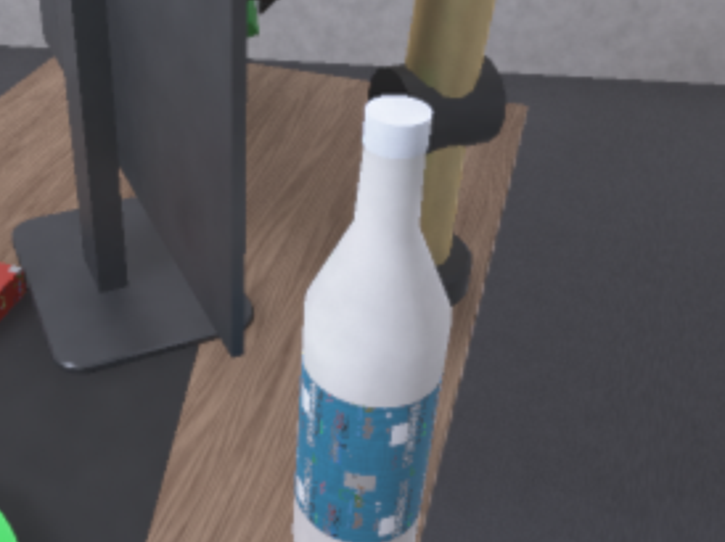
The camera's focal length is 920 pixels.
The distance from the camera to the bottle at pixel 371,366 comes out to 18 in.
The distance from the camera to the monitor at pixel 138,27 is 22 in.
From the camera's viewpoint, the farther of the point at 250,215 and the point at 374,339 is the point at 250,215.
